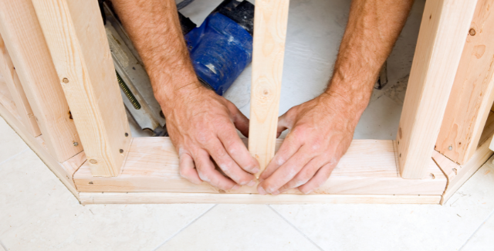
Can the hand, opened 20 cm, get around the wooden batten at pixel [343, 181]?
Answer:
yes
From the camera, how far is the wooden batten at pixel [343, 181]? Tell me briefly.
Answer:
It's 74.9 cm away.
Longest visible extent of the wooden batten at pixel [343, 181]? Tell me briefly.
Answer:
I make the wooden batten at pixel [343, 181] about 50.0 cm.
